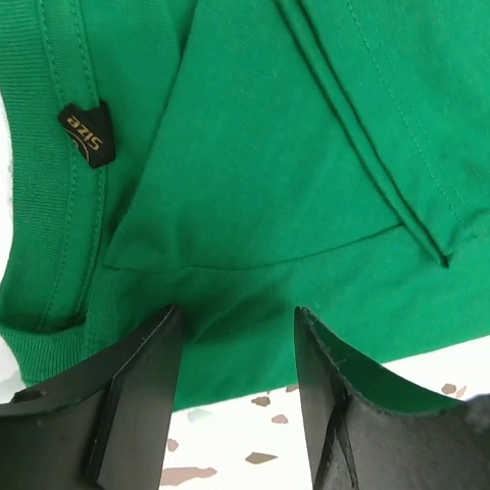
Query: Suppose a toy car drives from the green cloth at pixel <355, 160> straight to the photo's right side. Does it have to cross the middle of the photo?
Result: no
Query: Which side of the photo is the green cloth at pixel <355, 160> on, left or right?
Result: right
